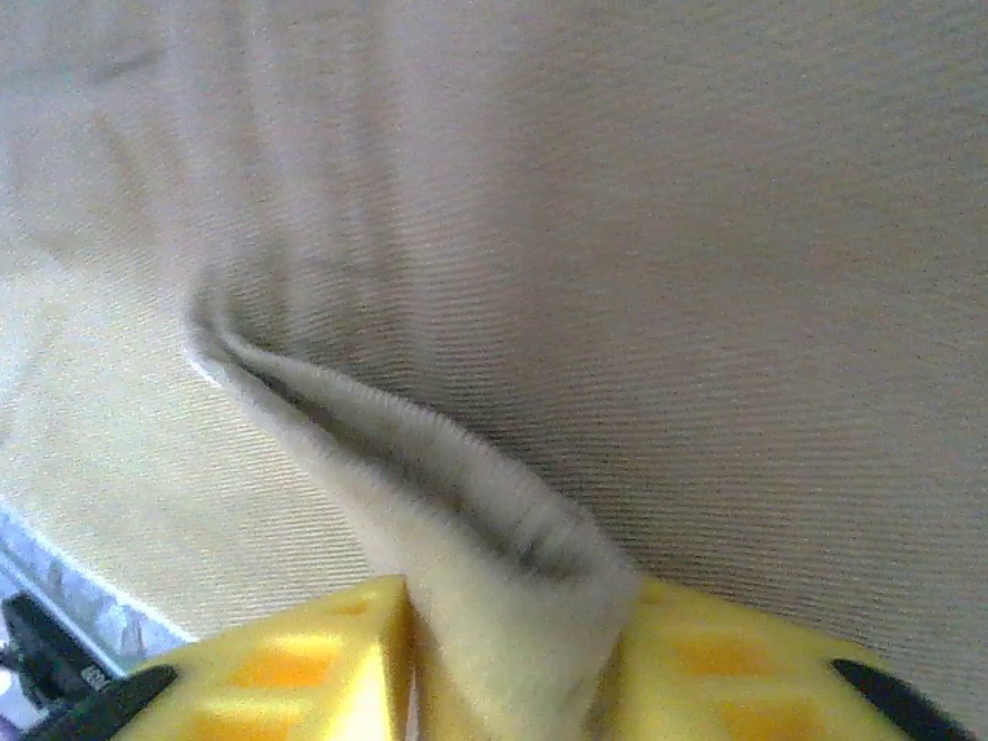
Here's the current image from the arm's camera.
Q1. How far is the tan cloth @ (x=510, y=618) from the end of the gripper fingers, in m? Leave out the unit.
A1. 0.015

